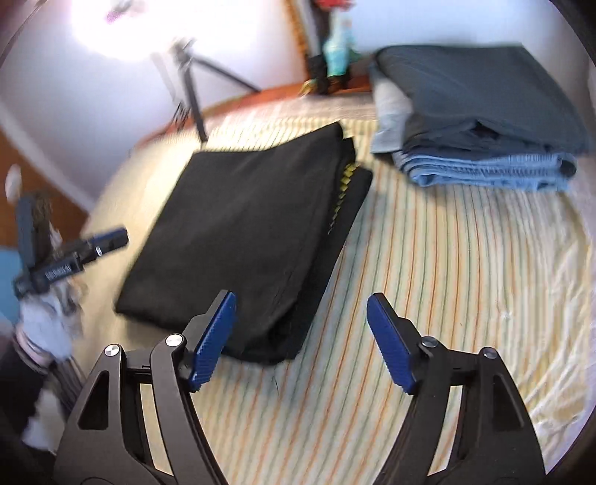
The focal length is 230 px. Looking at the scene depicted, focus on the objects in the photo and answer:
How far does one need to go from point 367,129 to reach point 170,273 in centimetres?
26.5

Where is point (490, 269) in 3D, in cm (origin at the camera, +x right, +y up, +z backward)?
(14.8, -2.4, -13.0)

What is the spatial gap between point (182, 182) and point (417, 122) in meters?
0.289

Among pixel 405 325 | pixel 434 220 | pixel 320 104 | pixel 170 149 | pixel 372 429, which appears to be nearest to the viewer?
pixel 405 325

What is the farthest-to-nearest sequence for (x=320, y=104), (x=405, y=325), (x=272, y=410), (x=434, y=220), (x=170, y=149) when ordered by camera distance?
(x=170, y=149), (x=320, y=104), (x=434, y=220), (x=272, y=410), (x=405, y=325)

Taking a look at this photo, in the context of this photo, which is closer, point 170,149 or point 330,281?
point 330,281

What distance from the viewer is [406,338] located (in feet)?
0.236

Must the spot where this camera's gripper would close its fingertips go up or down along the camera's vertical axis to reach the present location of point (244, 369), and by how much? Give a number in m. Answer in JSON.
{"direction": "down", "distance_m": 0.067}

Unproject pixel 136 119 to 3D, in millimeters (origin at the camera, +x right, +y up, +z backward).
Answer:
(-489, 359, -497)

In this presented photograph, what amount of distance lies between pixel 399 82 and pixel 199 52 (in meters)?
0.403

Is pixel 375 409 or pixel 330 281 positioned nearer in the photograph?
pixel 375 409

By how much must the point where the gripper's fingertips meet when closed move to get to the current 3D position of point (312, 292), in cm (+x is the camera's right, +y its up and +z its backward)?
(0.9, -0.1, -2.9)

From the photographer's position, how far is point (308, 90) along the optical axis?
31.3 centimetres

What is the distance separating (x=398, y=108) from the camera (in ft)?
0.646

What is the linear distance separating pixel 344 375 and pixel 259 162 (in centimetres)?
22.2

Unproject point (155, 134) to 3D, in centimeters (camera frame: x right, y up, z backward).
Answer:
(-39.6, 28.9, -50.0)

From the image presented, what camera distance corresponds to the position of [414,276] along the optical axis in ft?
0.493

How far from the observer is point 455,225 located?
0.155 meters

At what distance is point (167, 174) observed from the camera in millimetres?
329

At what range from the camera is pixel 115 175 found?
1.493 ft

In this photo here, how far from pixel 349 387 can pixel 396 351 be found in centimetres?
8.3

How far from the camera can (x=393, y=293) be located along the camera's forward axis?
150 mm

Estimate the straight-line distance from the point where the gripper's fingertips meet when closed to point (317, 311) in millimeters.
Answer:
39

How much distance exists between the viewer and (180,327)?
0.176 m

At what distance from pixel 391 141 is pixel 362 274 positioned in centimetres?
12.5

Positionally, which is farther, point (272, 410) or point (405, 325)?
point (272, 410)

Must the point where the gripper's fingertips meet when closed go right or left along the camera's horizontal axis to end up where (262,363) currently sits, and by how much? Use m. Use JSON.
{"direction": "left", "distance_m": 0.027}
